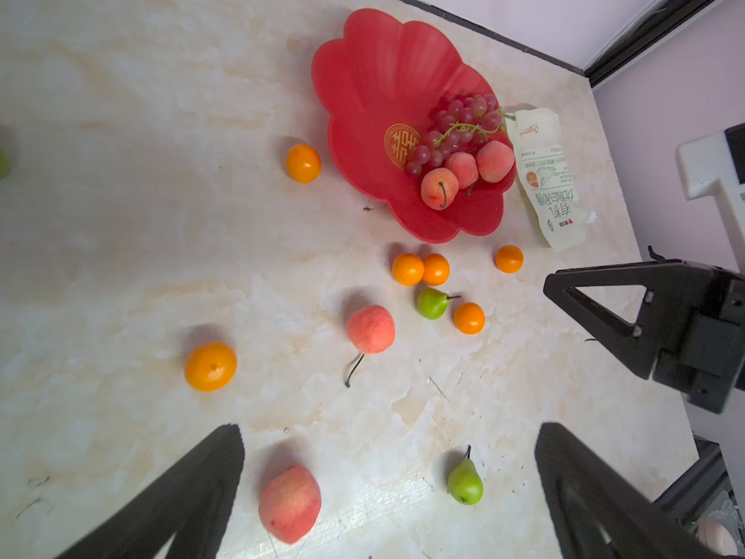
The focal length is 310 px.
Input: Which is positioned closer to the gripper's fingertips, the small orange ball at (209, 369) or the pink peach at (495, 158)? Answer in JSON.
Output: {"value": "small orange ball"}
Input: If the robot picked up the small orange ball and carried it to the fruit bowl at (386, 72), would that object end up farther from the camera or closer to it than where it started? Answer in JSON.
Output: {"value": "farther"}
Input: Determine whether the small orange ball is down or up from the fruit bowl at (386, 72) in the image. Answer in JSON.
Output: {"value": "down"}
Input: From the camera's view, does the fruit bowl at (386, 72) sit to the right or to the left of the small orange ball? Answer in JSON.
Output: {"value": "right"}
